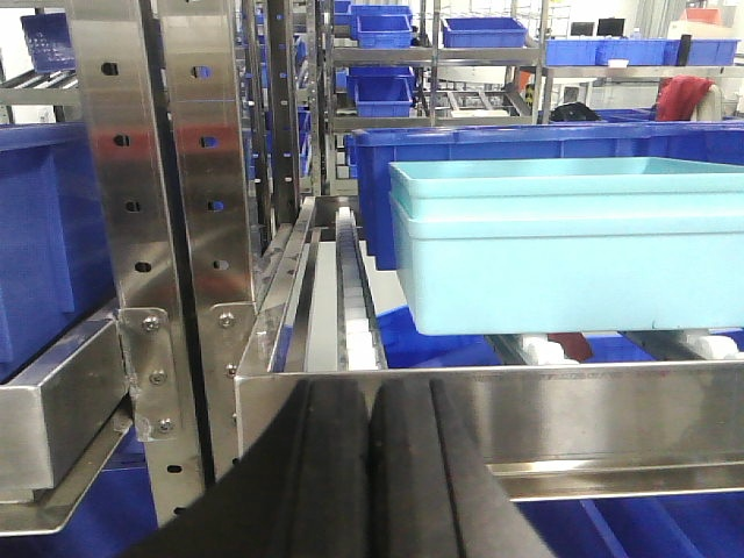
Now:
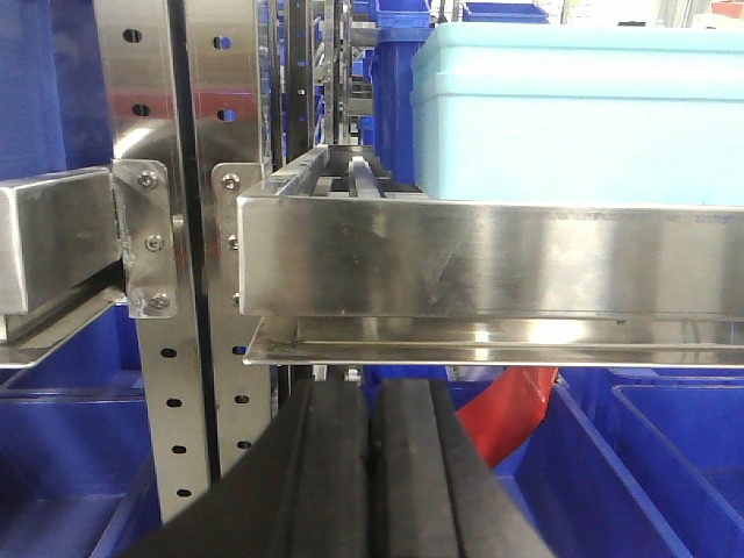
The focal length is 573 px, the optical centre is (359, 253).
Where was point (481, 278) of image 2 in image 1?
hidden
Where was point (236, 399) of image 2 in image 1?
hidden
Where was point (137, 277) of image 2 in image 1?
[143, 407]
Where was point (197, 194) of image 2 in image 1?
[195, 331]
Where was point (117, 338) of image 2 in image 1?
hidden
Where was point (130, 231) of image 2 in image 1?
[136, 369]
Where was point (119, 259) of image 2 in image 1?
[126, 393]
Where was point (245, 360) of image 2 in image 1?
hidden
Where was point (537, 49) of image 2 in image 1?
[498, 197]
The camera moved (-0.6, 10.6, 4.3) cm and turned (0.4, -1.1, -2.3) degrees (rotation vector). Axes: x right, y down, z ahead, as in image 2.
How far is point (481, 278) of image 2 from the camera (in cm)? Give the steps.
Match in image 1: hidden, so can't triangulate
Estimated depth ≈ 32.4 cm
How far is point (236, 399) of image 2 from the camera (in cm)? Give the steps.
Match in image 1: hidden, so can't triangulate
Estimated depth ≈ 49.5 cm
